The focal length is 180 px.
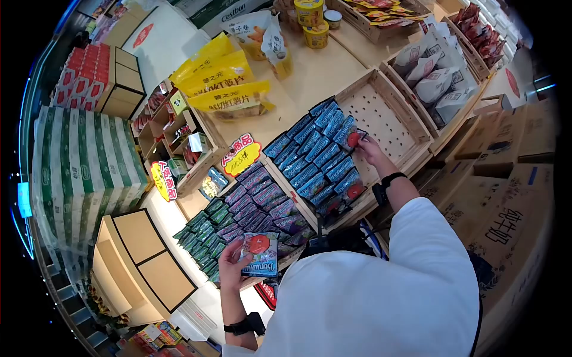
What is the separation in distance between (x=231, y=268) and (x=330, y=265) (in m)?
0.252

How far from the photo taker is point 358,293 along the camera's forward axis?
22.3cm

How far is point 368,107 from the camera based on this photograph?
0.687 metres

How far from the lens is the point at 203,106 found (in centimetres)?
60.7

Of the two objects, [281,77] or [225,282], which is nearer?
[225,282]

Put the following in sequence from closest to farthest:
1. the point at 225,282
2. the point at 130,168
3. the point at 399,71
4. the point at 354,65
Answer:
the point at 225,282 < the point at 399,71 < the point at 354,65 < the point at 130,168

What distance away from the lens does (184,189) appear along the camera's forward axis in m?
0.804

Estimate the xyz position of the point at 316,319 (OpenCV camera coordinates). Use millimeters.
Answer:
(42, 224, 222)

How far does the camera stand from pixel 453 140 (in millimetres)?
734

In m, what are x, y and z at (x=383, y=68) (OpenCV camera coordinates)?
(0.392, -0.451, 0.589)

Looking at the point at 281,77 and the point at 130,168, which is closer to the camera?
the point at 281,77

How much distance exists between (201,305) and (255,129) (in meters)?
2.100

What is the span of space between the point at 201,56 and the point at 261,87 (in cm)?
33.6

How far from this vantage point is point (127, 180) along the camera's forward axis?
1157mm

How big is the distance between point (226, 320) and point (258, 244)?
0.241 metres

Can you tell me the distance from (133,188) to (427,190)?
7.085 ft

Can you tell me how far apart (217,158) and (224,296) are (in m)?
0.578

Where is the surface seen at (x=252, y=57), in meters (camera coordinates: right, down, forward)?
(-0.176, -0.574, 0.725)

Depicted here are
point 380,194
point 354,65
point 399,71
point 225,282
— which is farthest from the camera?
point 354,65

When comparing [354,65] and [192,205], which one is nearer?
[354,65]

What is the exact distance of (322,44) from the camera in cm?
67.7

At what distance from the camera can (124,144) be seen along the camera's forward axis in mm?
1232

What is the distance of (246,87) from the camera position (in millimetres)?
574
